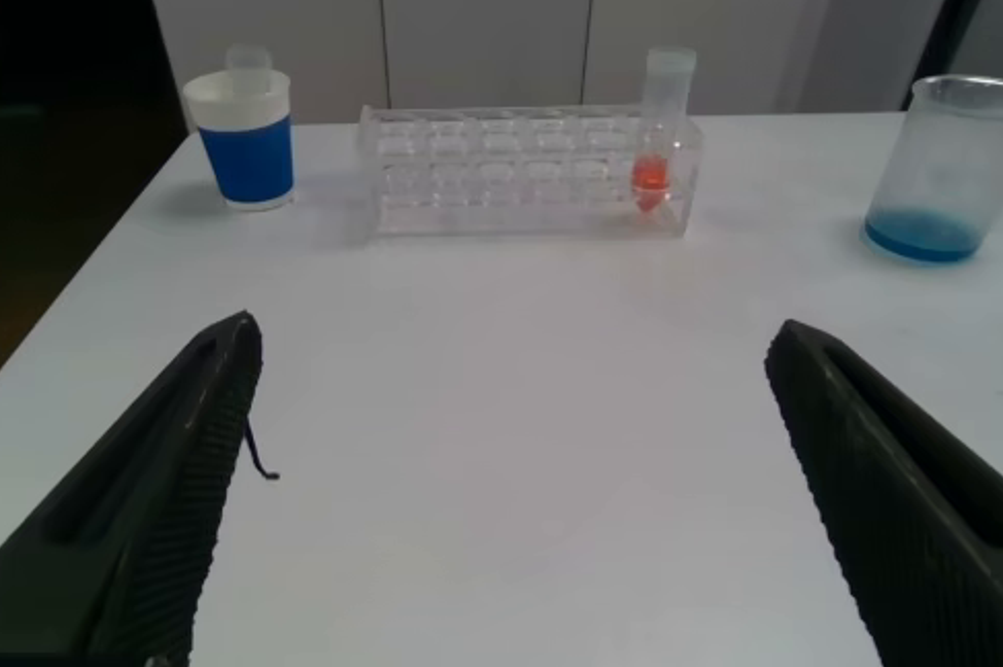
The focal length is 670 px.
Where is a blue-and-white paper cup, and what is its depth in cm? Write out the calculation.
Pixel: (241, 120)
Edges: (237, 97), (241, 208)
Span in the image = √((241 - 237)² + (208 - 97)²) = 111 px
Actual span ≈ 8.5 cm
Distance = focal length · actual span / span in the image = 670 · 8.5 / 111 = 51.3 cm
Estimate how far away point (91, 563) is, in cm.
7.0
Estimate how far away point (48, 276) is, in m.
1.870
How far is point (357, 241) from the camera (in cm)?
48.7
